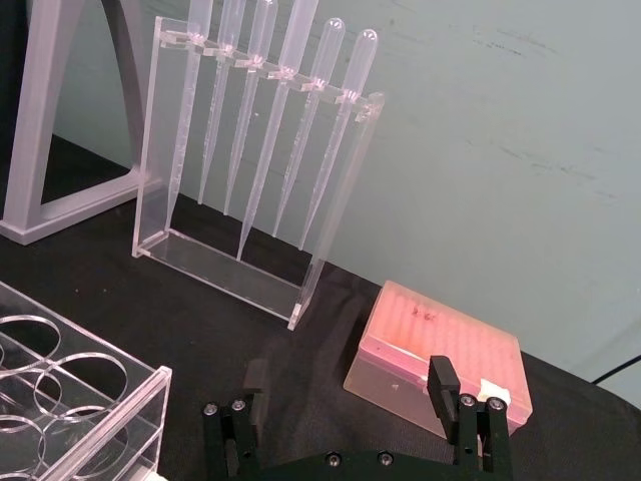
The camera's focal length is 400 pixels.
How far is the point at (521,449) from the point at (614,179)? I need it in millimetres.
463 millimetres
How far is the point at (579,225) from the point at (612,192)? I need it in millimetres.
65 millimetres
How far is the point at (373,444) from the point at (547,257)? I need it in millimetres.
527 millimetres
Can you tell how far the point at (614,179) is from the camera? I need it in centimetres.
58 centimetres
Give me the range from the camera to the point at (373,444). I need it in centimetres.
27 centimetres
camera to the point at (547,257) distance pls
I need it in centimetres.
65 centimetres
